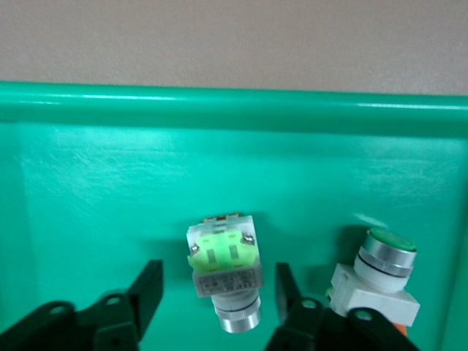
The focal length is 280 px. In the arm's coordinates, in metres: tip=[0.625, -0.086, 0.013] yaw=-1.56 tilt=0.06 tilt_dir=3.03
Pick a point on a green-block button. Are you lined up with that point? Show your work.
Green-block button: pixel (227, 275)
Spot straight below the gripper: (218, 285)
Offset right in the image ≈ 0.006 m
Offset up in the image ≈ 0.014 m
Image right, in the arm's axes = (cos(yaw), sin(yaw)) = (cos(-1.56), sin(-1.56)) = (0.011, -1.000)
Image up, in the arm's axes = (-sin(yaw), cos(yaw)) = (1.000, 0.011)
Move = offset right * image right + offset up * image up = 0.006 * (0.011, -1.000) + 0.014 * (1.000, 0.011) = (0.014, -0.006) m
New position = tip + move = (0.625, -0.086) + (0.014, -0.006) = (0.639, -0.092) m
Distance to move = sqrt(0.014^2 + (-0.006)^2) = 0.015 m
Lined up (within 0.02 m)? 0.015 < 0.02, so yes
